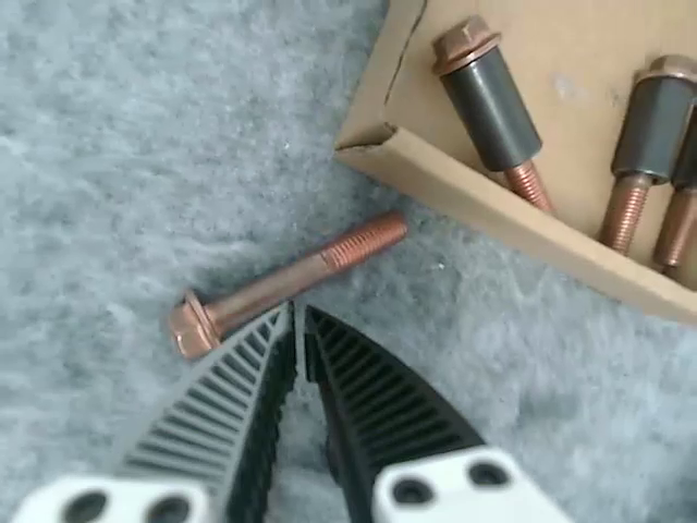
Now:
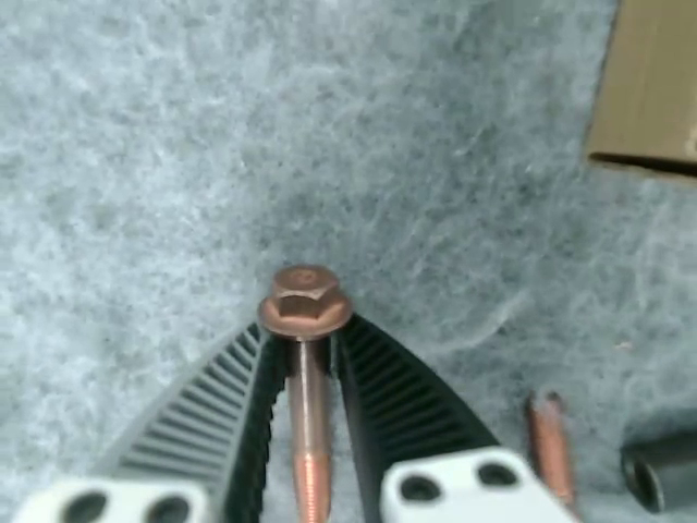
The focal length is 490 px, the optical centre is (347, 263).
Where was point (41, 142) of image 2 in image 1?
out of view
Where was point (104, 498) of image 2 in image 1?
on the gripper
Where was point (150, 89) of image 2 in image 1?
out of view
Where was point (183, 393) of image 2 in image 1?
on the gripper
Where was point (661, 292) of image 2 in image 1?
[375, 281]
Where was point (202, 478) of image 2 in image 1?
on the gripper
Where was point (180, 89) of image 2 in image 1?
out of view
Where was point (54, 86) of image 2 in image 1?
out of view
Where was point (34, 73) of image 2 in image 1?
out of view
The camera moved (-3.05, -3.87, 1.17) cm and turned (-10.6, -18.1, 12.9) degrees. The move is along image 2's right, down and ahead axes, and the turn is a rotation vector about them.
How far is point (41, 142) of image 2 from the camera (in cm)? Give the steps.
In image 1: out of view, so can't triangulate
Depth by eye ≈ 12.6 cm
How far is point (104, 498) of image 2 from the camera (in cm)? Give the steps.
In image 1: it moves with the camera, so can't triangulate
Depth by eye ≈ 7.1 cm
